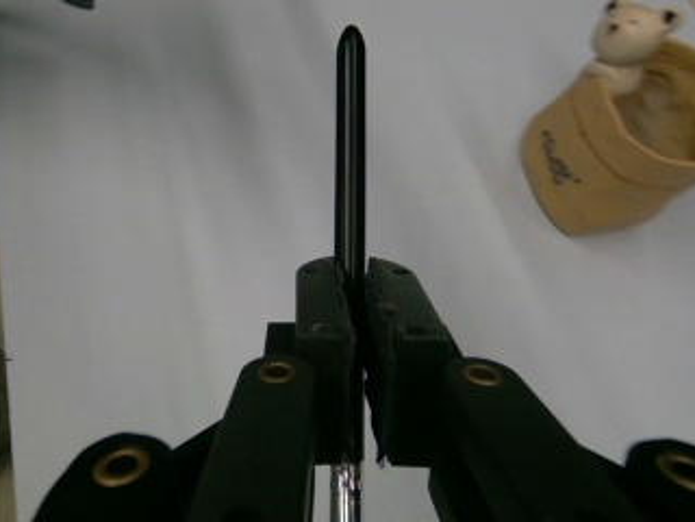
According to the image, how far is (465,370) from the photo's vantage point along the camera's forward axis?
0.071 metres

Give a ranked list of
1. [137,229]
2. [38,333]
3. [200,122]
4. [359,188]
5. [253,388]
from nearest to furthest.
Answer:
1. [253,388]
2. [359,188]
3. [38,333]
4. [137,229]
5. [200,122]

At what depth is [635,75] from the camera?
228mm

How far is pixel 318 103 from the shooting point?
309 millimetres

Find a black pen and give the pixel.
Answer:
(348, 140)

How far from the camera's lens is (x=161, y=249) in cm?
25.8

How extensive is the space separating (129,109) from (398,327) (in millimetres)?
285

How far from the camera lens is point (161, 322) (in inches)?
9.50

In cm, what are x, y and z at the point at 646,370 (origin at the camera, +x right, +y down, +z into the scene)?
(15.2, 5.6, 25.7)

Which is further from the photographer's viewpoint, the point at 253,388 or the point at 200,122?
the point at 200,122

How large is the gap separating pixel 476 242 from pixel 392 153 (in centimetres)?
7.6

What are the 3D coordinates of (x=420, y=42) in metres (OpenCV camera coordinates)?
(0.051, -0.154, 0.339)

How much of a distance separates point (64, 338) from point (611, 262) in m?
0.303

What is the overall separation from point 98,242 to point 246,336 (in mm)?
102

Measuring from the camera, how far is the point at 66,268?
24.8 centimetres

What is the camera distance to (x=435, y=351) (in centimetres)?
7.5

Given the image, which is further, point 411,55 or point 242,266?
point 411,55

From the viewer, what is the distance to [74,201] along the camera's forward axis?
265 millimetres
